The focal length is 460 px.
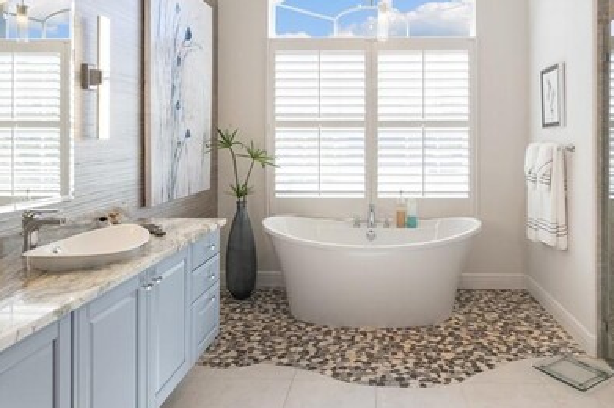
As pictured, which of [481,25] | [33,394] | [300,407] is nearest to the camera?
[33,394]

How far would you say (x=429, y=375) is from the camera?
2.64 m

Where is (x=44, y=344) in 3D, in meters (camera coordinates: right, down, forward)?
(-0.74, 0.40, 1.51)

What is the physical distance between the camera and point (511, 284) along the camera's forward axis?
395 centimetres

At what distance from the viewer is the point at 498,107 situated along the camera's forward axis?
3.80 metres

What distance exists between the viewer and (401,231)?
12.6 ft

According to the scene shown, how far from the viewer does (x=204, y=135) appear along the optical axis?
3.87 m

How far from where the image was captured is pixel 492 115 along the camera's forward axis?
150 inches

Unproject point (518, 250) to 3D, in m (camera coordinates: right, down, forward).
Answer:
(1.88, 0.41, 3.91)

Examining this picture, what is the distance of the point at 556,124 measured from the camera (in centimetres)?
308

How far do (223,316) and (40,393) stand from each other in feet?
7.19

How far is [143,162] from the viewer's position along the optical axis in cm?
313

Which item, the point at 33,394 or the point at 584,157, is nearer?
the point at 33,394

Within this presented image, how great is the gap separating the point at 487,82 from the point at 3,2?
333 cm

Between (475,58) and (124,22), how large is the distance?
2704mm

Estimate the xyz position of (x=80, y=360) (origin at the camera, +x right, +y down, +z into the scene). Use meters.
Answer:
(-0.71, 0.49, 1.67)

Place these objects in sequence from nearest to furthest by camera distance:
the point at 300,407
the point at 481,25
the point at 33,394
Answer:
1. the point at 33,394
2. the point at 300,407
3. the point at 481,25

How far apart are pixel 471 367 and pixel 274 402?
44.6 inches

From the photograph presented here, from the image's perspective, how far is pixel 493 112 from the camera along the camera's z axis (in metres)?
3.82

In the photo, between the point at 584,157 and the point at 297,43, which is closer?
the point at 584,157

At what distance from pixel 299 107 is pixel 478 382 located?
2600 mm

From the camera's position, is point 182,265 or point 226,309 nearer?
point 182,265

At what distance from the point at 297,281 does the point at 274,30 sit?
2.26 metres
